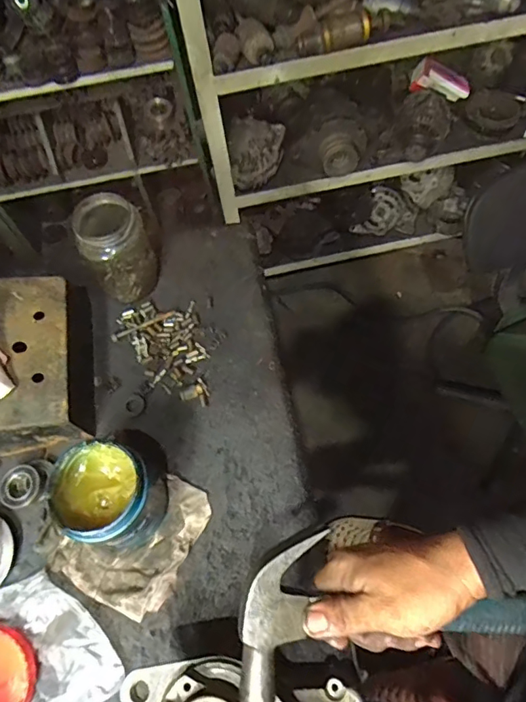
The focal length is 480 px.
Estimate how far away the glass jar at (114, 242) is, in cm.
59.2
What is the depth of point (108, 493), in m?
0.441
